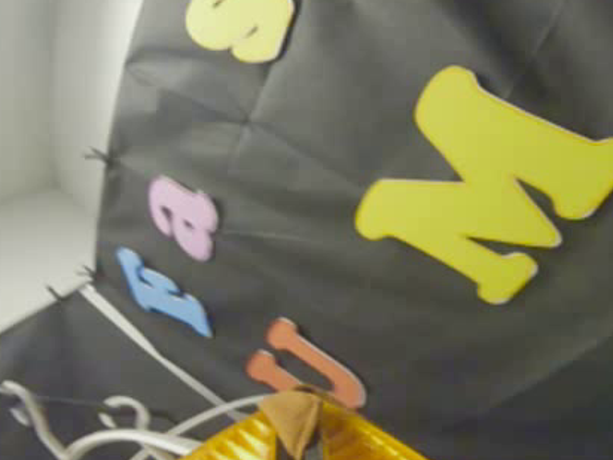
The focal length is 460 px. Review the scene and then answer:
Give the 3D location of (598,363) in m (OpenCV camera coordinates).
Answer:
(0.460, 0.222, 0.553)

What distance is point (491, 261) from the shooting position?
0.592 m

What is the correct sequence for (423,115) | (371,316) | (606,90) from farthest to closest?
1. (371,316)
2. (423,115)
3. (606,90)

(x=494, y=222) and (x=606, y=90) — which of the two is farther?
(x=494, y=222)

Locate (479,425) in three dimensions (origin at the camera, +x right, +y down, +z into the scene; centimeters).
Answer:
(34.0, 41.6, 74.1)

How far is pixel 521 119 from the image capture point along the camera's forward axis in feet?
1.566

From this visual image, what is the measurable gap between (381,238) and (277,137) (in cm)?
24.4

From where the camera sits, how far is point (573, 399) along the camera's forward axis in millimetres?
608

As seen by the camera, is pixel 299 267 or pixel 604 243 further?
pixel 299 267

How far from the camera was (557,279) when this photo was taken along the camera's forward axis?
54.6 centimetres

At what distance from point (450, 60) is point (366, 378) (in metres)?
0.674

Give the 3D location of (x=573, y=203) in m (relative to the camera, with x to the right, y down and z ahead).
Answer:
(0.331, -0.045, 0.483)

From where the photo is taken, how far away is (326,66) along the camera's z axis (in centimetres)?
60.2

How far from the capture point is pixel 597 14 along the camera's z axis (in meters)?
0.356

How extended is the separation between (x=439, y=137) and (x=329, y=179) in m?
0.198

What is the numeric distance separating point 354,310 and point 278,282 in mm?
162

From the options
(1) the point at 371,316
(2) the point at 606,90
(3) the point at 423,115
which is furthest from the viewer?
(1) the point at 371,316

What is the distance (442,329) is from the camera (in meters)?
0.705

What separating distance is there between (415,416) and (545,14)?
2.697 ft

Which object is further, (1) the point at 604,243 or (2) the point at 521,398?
(2) the point at 521,398

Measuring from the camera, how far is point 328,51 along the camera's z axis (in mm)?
588

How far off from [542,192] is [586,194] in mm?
61

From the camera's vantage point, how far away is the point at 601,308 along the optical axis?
0.518 meters
